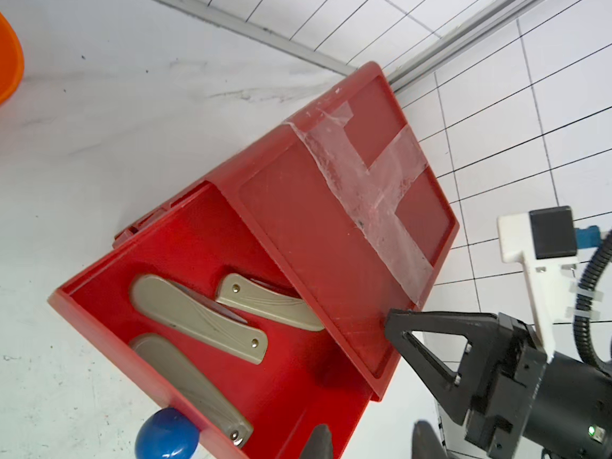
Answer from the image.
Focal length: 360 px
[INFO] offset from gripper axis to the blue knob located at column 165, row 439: left 4 in and down 3 in
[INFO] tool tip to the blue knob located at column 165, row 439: 6 in
